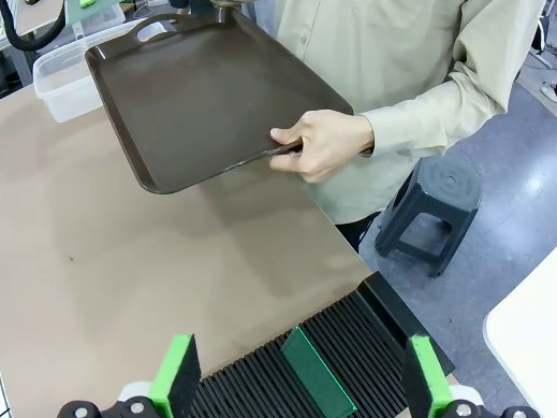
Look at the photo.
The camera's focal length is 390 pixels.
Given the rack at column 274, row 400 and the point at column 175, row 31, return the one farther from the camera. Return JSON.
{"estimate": "point at column 175, row 31"}
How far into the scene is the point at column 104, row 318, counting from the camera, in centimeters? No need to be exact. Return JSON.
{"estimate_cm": 51}
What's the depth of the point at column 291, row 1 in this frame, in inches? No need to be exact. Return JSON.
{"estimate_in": 23}
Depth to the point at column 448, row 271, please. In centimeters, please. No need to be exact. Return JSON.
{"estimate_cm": 156}
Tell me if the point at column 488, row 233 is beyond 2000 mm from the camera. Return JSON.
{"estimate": false}
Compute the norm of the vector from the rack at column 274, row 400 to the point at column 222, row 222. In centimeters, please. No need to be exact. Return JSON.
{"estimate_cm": 30}
